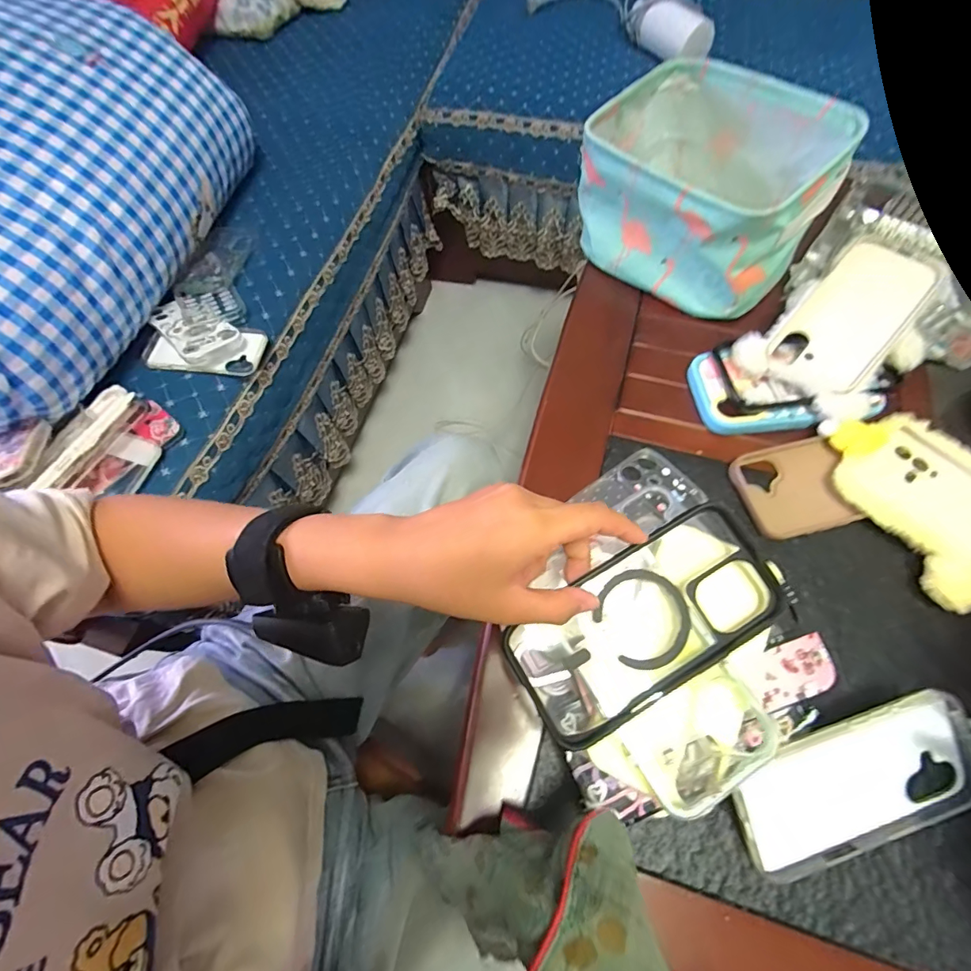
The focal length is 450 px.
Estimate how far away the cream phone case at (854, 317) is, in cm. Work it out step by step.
Endpoints: (911, 257), (805, 396)
Real size ≈ 15.0 cm
Apparent size = √((911 − 805)² + (396 − 257)²) = 175 px
Distance = focal length × real size ÷ apparent size = 450 × 15.0 ÷ 175 = 38.6 cm
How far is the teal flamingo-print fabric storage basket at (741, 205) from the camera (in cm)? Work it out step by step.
Endpoints: (754, 70), (645, 292)
Real size ≈ 24.1 cm
Apparent size = √((754 − 645)² + (292 − 70)²) = 247 px
Distance = focal length × real size ÷ apparent size = 450 × 24.1 ÷ 247 = 43.9 cm
